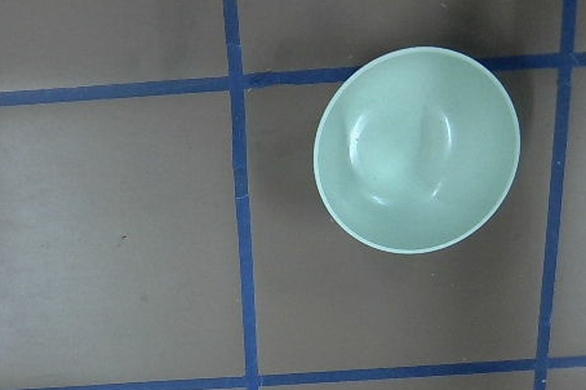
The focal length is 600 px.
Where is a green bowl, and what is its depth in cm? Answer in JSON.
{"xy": [417, 138], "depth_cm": 43.9}
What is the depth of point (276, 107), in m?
0.44
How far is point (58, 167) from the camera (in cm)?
44.9
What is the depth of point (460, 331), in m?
0.48
